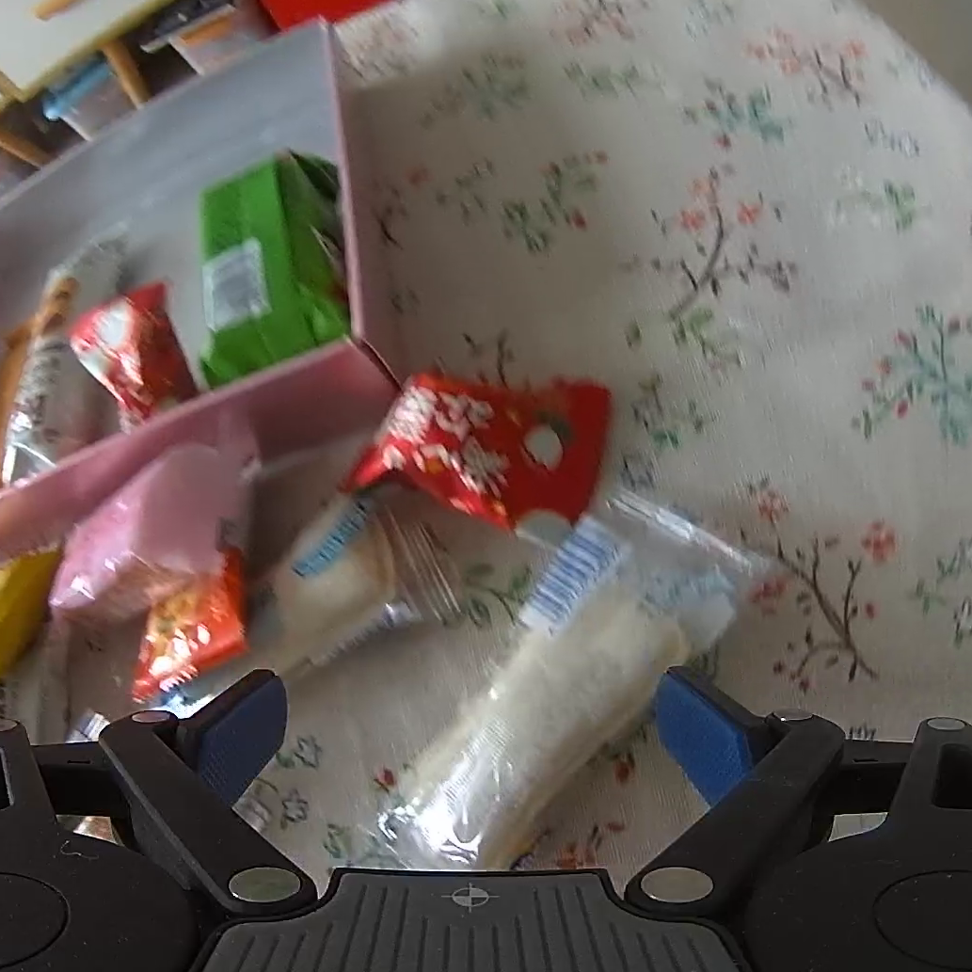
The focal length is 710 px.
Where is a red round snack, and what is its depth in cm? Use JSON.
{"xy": [510, 457], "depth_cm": 18.5}
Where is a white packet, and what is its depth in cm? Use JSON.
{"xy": [641, 589], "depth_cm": 16.7}
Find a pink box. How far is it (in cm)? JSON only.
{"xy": [139, 181], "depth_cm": 31.2}
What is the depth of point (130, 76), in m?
0.89
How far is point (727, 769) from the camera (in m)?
0.10
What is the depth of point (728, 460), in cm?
18.8
